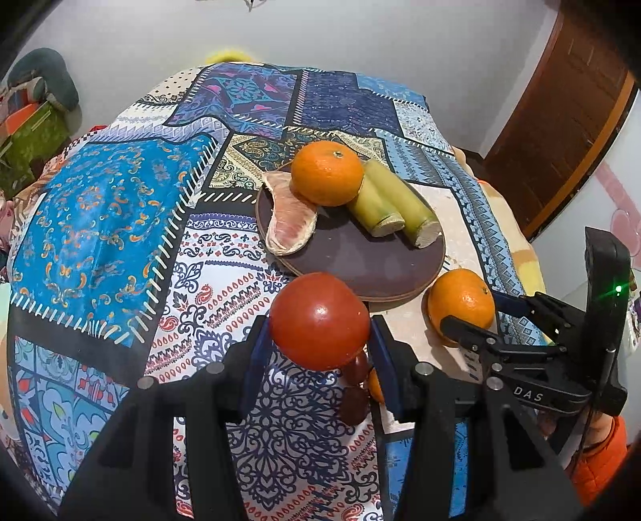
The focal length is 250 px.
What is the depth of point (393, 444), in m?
0.13
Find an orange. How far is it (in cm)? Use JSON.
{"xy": [328, 172], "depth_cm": 18.6}
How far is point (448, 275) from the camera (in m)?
0.19
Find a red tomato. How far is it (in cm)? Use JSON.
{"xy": [319, 324], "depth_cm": 10.3}
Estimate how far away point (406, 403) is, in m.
0.06
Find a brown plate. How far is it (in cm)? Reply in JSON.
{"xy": [383, 268], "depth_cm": 21.8}
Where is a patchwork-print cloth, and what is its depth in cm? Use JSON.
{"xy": [192, 147], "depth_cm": 23.5}
